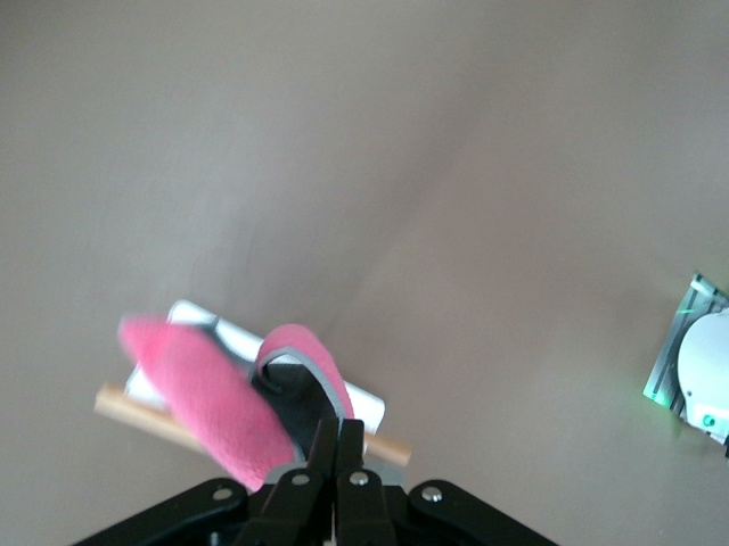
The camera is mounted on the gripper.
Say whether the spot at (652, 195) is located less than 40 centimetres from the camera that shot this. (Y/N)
N
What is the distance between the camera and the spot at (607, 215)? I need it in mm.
583 millimetres
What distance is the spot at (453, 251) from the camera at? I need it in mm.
513 millimetres
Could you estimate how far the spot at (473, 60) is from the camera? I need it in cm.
53.3 centimetres
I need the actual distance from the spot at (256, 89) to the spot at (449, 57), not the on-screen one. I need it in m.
0.233 metres
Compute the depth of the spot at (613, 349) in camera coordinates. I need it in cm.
57.6 centimetres
